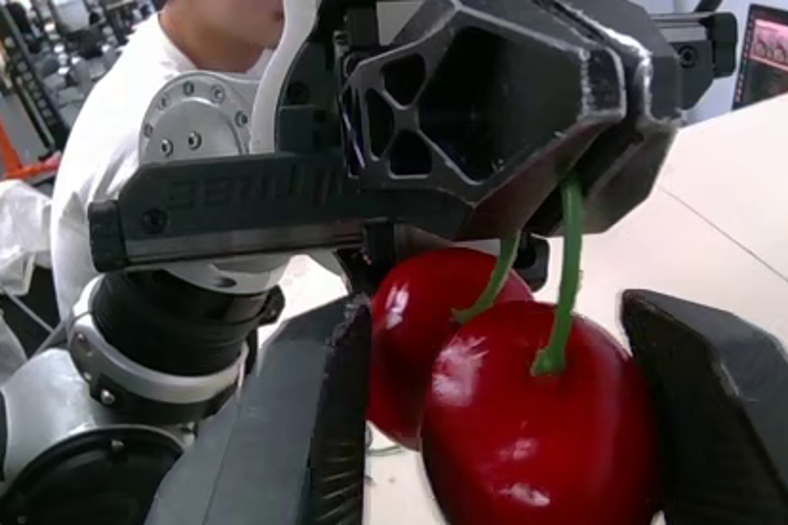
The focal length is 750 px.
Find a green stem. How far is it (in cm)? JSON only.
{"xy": [552, 358], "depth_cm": 8.0}
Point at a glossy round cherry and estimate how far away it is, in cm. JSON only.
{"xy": [539, 463], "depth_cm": 7.7}
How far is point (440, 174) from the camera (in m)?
0.085
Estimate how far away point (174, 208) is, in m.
0.124
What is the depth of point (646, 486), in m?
0.076
